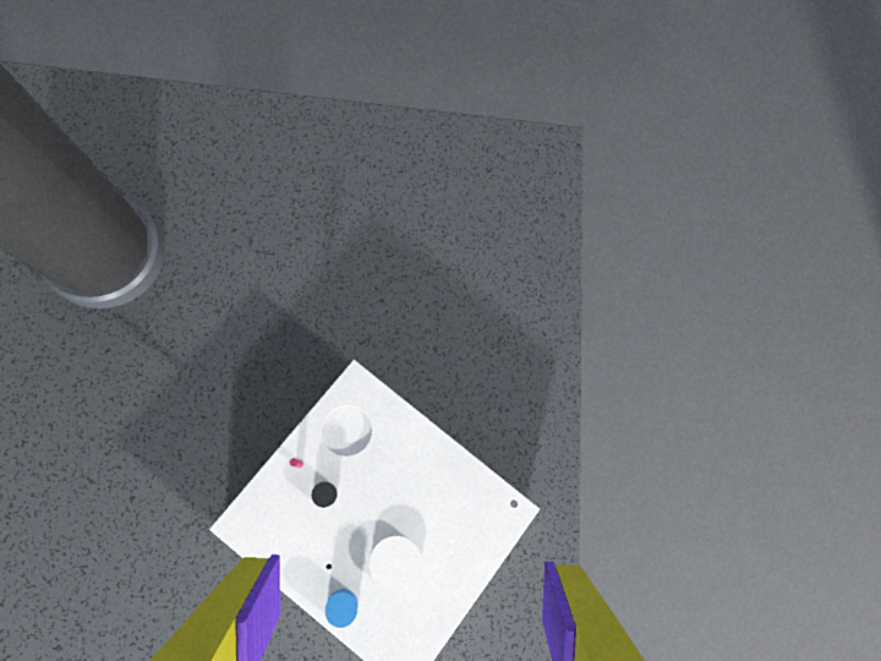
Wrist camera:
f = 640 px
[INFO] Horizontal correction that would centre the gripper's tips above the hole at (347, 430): 0.061m
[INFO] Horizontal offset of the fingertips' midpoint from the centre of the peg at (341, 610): 0.063m
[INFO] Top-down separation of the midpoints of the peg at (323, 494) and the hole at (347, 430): 0.045m
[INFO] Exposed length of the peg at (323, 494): 0.011m
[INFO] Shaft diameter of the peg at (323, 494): 0.017m
